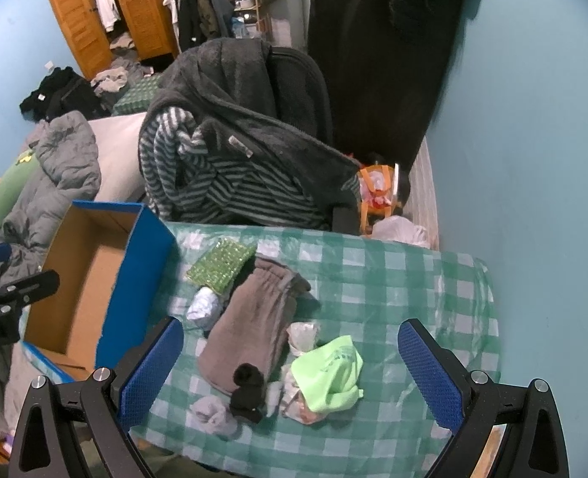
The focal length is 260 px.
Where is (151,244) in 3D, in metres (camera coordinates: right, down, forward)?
(-0.231, 0.008, 0.376)

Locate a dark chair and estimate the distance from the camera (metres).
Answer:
(300, 88), 0.450 metres

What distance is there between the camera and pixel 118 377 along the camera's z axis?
6.1 centimetres

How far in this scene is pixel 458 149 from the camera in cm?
61.7

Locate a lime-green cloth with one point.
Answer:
(327,374)

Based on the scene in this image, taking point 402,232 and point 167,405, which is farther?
point 402,232

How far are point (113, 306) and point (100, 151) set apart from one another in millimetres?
1178

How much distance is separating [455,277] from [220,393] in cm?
41.8

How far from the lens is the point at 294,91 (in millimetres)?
460

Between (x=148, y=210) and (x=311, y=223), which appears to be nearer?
(x=148, y=210)

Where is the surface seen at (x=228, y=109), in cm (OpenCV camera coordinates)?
(-13.2, -26.2, 46.8)

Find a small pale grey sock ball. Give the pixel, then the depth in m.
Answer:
(213, 415), 0.269 m

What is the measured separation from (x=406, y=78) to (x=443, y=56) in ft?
0.566

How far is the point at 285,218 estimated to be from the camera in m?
0.649

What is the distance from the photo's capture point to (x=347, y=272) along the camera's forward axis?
40.0 centimetres

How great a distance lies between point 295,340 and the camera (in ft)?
1.039

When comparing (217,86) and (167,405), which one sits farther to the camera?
(217,86)

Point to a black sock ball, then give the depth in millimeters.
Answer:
(247,389), 287 millimeters

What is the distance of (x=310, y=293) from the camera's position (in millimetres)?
387

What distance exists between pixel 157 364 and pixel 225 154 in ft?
1.659

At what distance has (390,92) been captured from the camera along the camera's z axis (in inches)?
32.14
